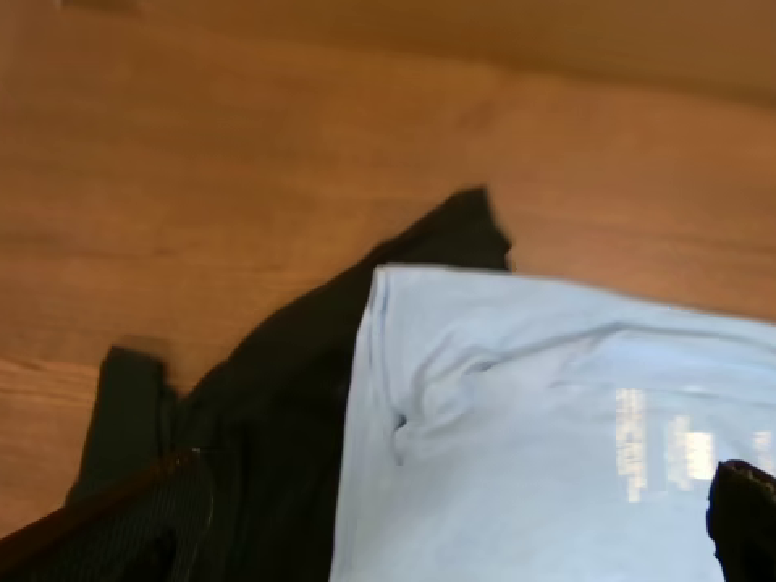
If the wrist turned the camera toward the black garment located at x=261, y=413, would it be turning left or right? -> left
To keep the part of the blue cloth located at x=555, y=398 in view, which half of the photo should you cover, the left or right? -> left
